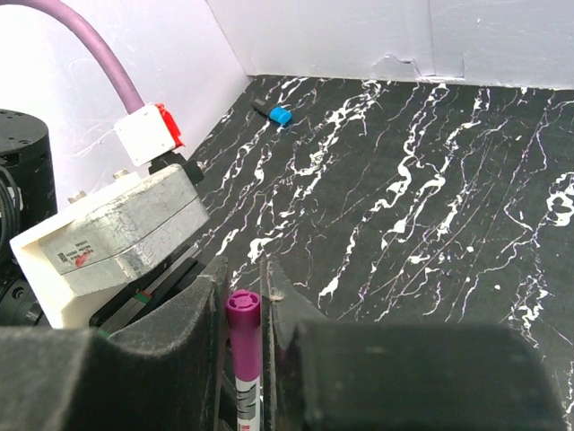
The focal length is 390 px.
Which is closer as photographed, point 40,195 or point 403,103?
point 40,195

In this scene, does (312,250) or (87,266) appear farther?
(312,250)

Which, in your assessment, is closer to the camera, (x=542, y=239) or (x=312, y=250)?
(x=542, y=239)

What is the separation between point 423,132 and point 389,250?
190 millimetres

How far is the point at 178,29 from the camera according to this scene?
0.684 m

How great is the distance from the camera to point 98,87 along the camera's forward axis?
0.600 m

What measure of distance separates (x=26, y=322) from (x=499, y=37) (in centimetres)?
58.2

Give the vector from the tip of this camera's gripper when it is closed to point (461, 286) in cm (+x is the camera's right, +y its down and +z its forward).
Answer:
(19.3, 5.3, 25.4)

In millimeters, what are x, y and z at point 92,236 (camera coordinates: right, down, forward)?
(-55, 6, 107)

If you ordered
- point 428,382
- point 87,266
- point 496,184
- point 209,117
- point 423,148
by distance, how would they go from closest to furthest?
point 428,382 → point 87,266 → point 496,184 → point 423,148 → point 209,117

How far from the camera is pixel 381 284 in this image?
435 mm

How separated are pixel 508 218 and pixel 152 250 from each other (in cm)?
41.9

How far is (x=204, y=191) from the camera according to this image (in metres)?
0.646

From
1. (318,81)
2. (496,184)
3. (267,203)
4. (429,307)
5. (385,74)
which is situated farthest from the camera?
(318,81)

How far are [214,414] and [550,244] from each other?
0.410 m

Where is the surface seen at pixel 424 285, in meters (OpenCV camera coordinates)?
(0.144, 0.074, 0.417)

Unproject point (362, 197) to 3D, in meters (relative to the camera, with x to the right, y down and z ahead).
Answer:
(0.099, -0.024, 0.518)

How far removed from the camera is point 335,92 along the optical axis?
670 millimetres

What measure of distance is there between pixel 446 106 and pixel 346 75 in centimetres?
19.4

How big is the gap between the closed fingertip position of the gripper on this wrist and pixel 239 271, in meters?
0.379

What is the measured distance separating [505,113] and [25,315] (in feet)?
1.819

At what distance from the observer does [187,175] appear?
0.144 metres

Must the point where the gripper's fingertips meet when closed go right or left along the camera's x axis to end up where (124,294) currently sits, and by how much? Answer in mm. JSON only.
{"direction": "left", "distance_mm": 50}

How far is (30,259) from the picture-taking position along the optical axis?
118 millimetres

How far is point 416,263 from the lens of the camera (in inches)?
17.12

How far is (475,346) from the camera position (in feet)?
0.111

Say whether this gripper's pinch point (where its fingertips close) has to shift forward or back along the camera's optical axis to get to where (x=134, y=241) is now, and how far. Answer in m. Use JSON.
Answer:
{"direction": "back", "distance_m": 0.040}
